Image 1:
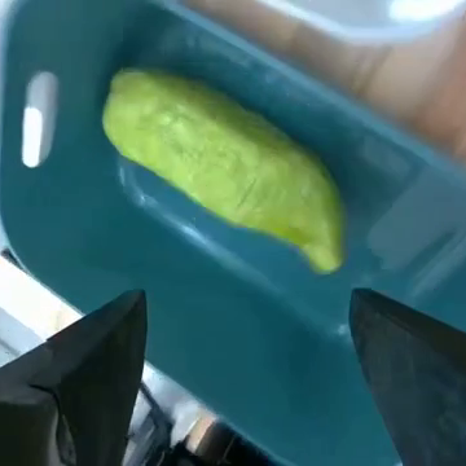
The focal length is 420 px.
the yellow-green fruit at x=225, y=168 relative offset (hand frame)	left: 0.004 metres, then up: 0.024 metres, then forward: 0.071 metres
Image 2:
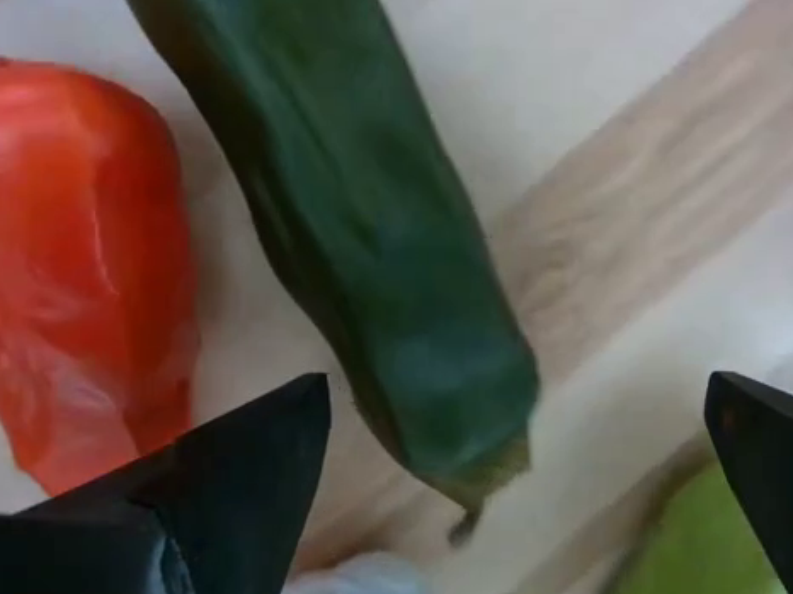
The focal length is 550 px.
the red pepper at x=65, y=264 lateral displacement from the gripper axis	left: 0.067 metres
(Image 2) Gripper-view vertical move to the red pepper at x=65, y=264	up
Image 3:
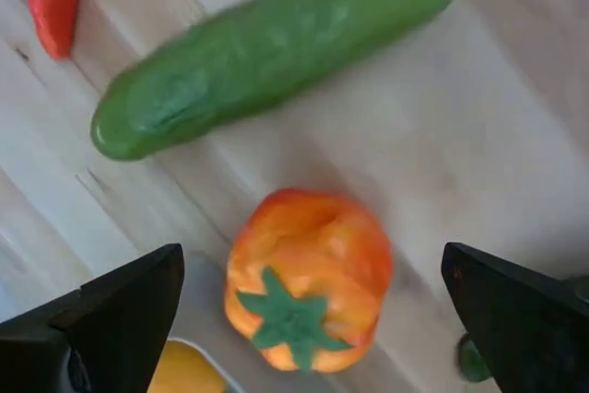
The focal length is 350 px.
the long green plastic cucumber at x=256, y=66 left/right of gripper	left
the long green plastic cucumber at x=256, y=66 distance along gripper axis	0.052 metres
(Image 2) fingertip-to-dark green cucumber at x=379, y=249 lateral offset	left: 0.026 metres
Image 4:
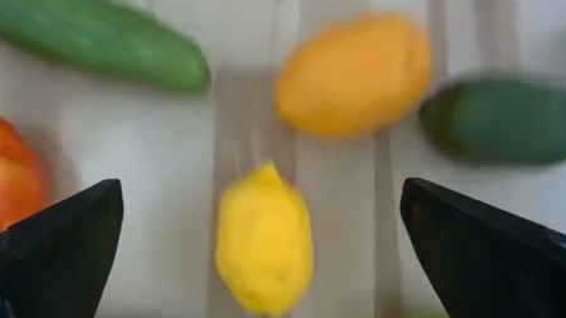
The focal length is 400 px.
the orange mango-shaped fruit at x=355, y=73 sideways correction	right: 0.049 metres
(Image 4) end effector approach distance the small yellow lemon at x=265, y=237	0.045 metres
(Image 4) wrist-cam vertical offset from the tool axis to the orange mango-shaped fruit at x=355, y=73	up: 0.017 metres
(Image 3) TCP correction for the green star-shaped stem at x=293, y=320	left: 0.005 metres, then down: 0.035 metres
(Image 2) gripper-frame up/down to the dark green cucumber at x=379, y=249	up: 0.032 metres
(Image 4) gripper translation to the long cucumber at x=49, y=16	left: 0.097 metres, then up: 0.040 metres, then forward: 0.106 metres
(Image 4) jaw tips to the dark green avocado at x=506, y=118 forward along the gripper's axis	0.081 metres
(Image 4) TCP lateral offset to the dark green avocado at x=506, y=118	right: 0.121 metres
